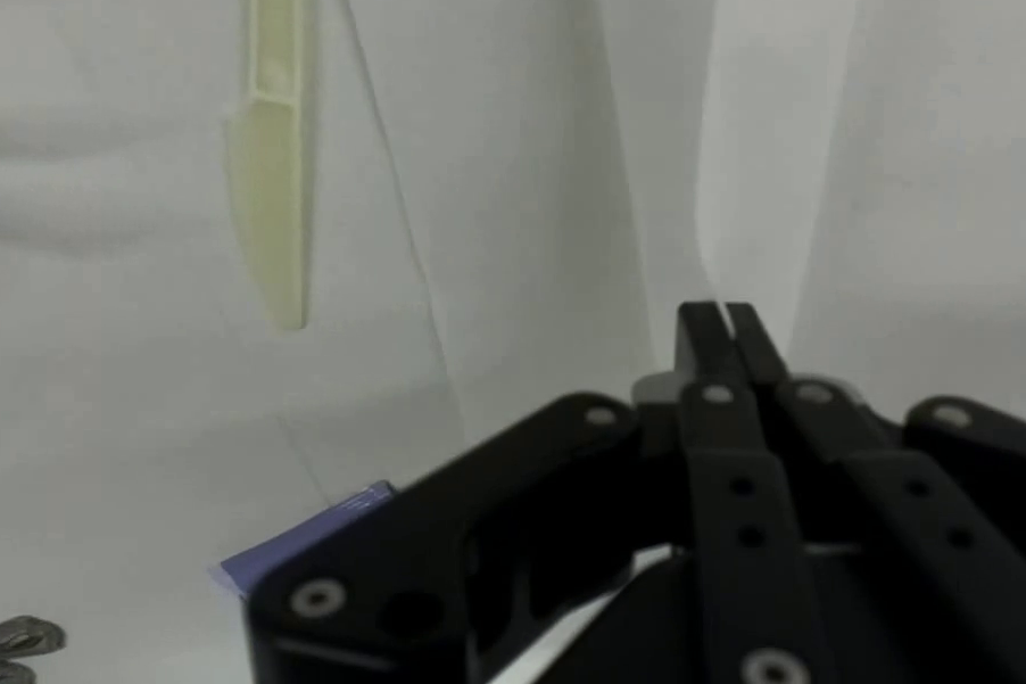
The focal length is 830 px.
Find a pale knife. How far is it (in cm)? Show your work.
Location: (275, 149)
Edges: (244, 96), (314, 97)
Apparent span = sqrt((314 - 244)^2 + (97 - 96)^2) = 70 px
Real span: about 1.6 cm
Distance = focal length * real span / apparent span = 830 * 1.6 / 70 = 19.0 cm
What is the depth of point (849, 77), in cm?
18.7
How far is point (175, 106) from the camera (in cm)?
19.5
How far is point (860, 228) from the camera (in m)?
0.208
